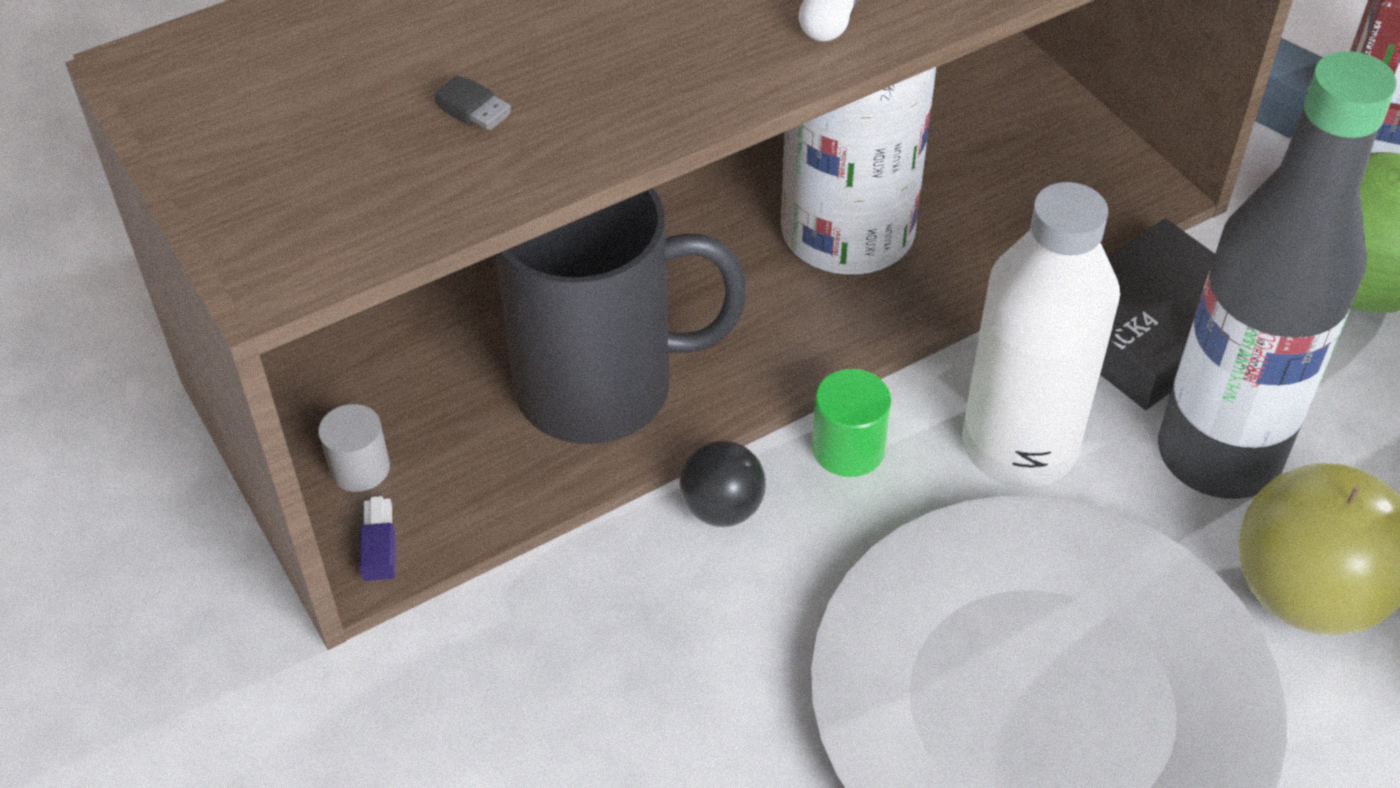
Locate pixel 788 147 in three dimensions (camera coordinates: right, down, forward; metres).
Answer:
(0.043, -0.121, 0.872)

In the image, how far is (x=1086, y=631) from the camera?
78.3 centimetres

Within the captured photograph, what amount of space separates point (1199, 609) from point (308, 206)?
41.7 cm

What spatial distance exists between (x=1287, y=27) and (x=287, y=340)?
674 millimetres

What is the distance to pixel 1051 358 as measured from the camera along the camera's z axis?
0.77 meters

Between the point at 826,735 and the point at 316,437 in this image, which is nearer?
the point at 826,735

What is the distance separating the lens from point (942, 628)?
78.5 cm

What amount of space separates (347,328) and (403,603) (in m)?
0.17

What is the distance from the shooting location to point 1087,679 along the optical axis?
2.519ft

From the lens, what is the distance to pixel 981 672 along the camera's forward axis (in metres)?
0.77

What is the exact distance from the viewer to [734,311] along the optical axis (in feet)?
2.71

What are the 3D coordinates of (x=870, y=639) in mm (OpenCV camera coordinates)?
(74, 107, 772)

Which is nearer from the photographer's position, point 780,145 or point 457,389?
point 457,389

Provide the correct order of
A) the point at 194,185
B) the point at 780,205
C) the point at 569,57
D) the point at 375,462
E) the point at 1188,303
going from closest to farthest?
the point at 194,185
the point at 569,57
the point at 375,462
the point at 1188,303
the point at 780,205

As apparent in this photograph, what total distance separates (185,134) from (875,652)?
358mm

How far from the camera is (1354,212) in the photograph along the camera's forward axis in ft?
2.33

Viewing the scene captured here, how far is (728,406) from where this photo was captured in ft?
2.82

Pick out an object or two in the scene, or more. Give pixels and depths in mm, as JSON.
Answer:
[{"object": "plug", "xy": [471, 103], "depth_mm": 694}, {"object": "mug", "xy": [603, 322], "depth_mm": 780}]
